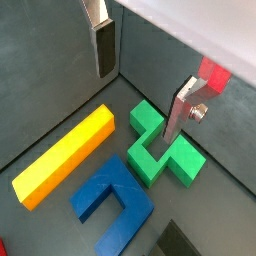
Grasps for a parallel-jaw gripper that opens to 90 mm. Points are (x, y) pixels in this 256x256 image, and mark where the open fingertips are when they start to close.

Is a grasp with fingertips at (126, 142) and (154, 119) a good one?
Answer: No

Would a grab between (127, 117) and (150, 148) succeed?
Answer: Yes

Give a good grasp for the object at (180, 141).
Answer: [[125, 119], [157, 141]]

